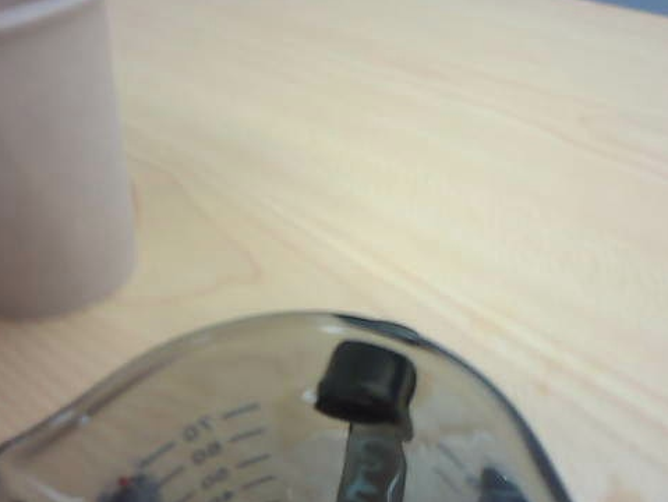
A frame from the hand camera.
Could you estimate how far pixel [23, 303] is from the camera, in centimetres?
About 20.2 cm.

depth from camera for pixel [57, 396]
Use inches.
About 7.2 in.

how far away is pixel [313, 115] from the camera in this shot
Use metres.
About 0.318 m.

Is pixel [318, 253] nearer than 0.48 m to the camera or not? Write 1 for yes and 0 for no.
1

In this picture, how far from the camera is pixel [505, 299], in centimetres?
About 20.9 cm.

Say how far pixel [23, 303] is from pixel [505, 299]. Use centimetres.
About 15.2 cm.

